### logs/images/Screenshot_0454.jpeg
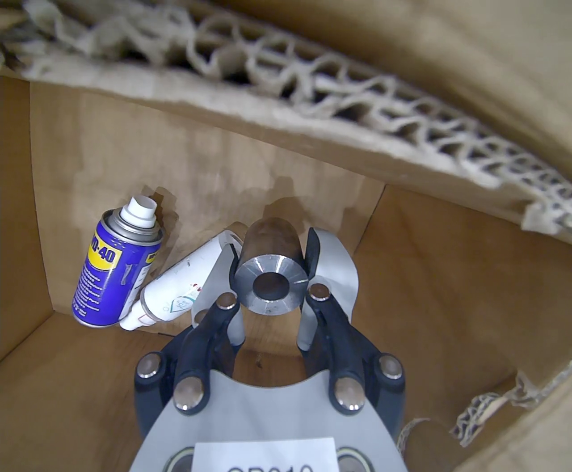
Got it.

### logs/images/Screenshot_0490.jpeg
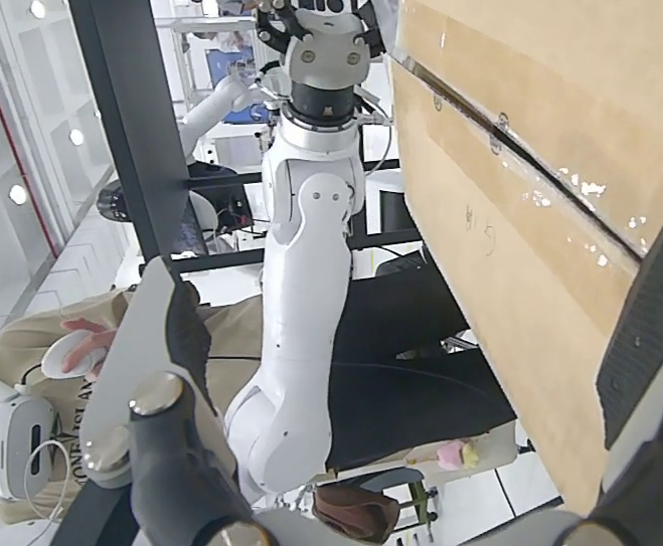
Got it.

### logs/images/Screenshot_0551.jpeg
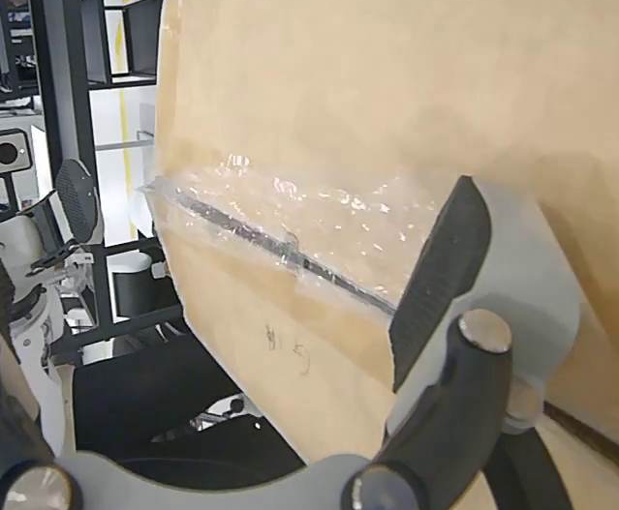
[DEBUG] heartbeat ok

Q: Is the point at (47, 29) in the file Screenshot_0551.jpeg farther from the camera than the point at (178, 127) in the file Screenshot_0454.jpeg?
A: Yes.
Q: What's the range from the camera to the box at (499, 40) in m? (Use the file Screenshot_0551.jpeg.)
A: 0.115 m.
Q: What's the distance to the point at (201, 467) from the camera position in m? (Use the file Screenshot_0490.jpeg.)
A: 0.080 m.
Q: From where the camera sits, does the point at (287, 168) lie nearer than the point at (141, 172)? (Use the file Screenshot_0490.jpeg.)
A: Yes.
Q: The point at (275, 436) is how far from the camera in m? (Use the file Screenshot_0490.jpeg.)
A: 0.621 m.
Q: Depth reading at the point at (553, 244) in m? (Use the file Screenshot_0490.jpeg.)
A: 0.152 m.
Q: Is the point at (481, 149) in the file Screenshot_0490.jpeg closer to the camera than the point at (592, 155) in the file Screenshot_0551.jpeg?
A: No.
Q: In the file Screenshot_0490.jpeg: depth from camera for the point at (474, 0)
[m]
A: 0.183 m.
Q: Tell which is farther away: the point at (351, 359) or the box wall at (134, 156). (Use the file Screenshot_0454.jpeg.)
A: The box wall at (134, 156).
